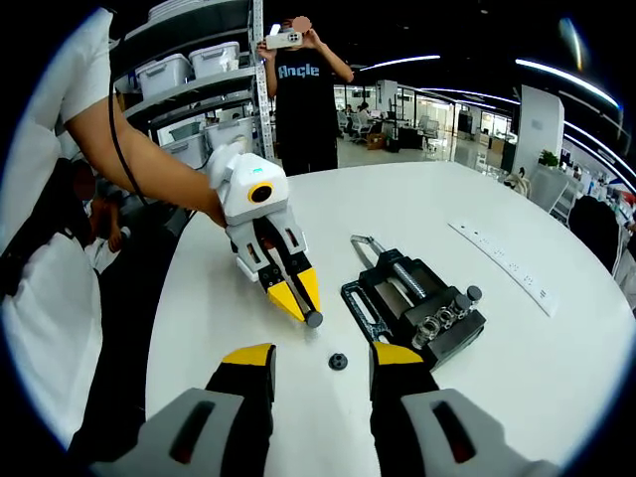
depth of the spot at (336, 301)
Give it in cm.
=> around 25.9 cm
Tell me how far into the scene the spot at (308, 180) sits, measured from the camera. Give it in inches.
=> around 24.6 in
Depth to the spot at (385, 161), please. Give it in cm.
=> around 341.6 cm
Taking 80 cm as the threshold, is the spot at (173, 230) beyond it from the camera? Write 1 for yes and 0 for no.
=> 1
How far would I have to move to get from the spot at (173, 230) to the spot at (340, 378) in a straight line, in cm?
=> around 140.6 cm
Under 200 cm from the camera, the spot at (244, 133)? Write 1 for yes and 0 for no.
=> 1
